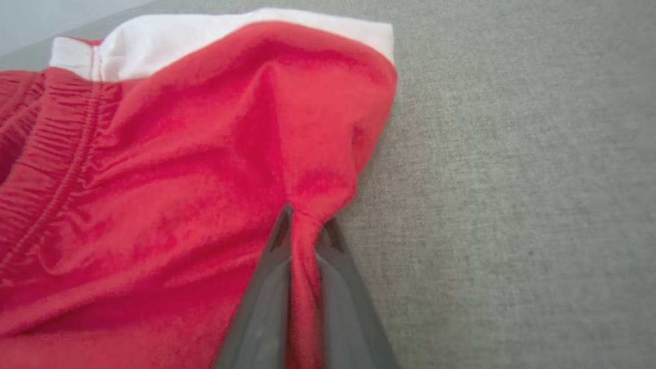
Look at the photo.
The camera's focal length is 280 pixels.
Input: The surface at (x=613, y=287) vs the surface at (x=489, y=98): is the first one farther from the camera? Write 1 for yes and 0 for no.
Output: 0
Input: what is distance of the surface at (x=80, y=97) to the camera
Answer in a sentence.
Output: The surface at (x=80, y=97) lies at roughly 11.3 centimeters from the camera.
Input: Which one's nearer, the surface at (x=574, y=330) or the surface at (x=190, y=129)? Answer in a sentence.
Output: Of the surface at (x=574, y=330) and the surface at (x=190, y=129), the one in front from the camera's view is the surface at (x=574, y=330).
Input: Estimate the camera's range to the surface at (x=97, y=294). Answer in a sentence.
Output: The estimated depth of the surface at (x=97, y=294) from the camera is 9.3 centimeters.
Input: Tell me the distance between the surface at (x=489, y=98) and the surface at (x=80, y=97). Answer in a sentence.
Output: The distance of the surface at (x=489, y=98) from the surface at (x=80, y=97) is about 16.9 centimeters.
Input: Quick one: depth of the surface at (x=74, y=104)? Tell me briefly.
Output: The depth at the surface at (x=74, y=104) is 11.2 centimeters.
